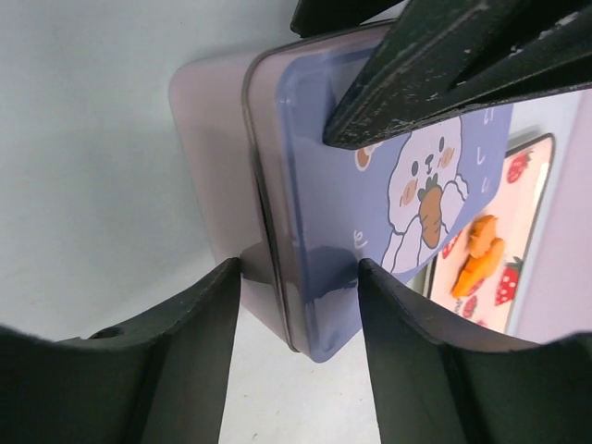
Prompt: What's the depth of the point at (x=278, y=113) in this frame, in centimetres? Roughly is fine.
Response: 10 cm.

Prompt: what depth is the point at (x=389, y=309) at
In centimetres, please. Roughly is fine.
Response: 10 cm.

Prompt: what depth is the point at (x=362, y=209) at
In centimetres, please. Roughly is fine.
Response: 14 cm.

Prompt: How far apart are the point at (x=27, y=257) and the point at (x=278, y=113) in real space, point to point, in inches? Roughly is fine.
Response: 4 in.

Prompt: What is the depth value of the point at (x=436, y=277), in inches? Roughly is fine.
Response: 14 in.

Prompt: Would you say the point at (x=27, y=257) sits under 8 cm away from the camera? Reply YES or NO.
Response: NO.

